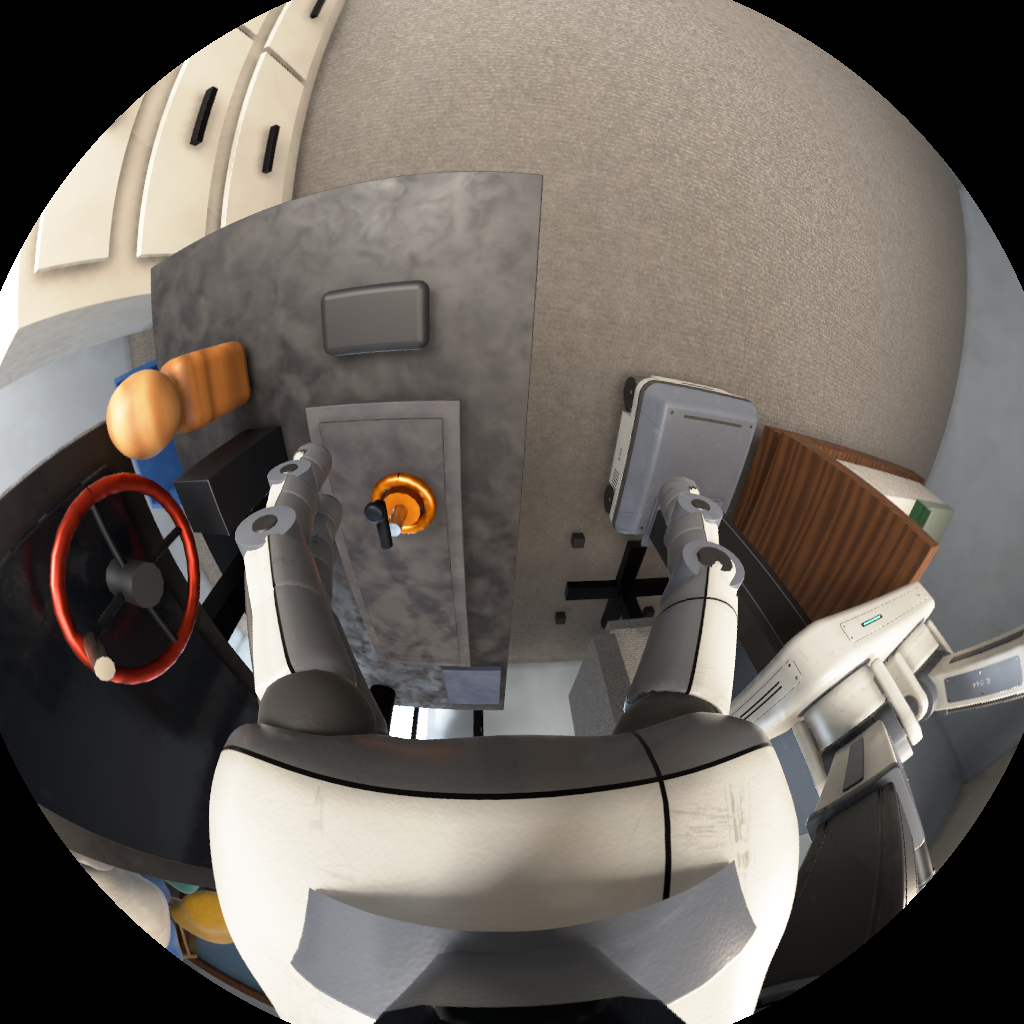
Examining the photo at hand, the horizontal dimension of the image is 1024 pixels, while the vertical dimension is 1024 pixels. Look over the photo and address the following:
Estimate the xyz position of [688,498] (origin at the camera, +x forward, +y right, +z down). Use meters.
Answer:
(0.111, 0.064, -0.005)

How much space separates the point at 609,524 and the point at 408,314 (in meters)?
1.262

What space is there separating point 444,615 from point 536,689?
5.137 ft

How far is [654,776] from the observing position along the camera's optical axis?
26 millimetres

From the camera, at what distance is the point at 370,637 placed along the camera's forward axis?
1.943 ft

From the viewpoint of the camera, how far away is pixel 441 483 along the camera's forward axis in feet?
1.357

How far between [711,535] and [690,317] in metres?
1.241

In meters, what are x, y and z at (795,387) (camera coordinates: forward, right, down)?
(1.067, 1.286, -0.565)

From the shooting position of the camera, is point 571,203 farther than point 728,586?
Yes

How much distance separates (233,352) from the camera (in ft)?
0.918

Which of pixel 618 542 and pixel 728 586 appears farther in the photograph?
pixel 618 542

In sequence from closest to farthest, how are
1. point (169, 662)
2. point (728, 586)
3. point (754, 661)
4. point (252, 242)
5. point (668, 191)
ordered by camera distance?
point (728, 586), point (169, 662), point (252, 242), point (754, 661), point (668, 191)

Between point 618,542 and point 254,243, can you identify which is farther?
point 618,542

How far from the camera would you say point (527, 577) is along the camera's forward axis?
155.6 cm

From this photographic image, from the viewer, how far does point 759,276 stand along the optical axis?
0.821 meters

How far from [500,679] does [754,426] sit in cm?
110.0

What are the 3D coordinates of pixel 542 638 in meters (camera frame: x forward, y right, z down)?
(1.833, 0.175, 0.727)

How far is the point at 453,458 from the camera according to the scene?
1.321 ft

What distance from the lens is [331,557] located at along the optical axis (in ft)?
0.339

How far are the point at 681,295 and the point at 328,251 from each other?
1.123 m

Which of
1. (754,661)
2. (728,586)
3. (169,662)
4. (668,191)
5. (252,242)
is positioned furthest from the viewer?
(668,191)

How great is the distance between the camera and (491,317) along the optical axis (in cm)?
33.0

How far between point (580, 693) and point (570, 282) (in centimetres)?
142.9
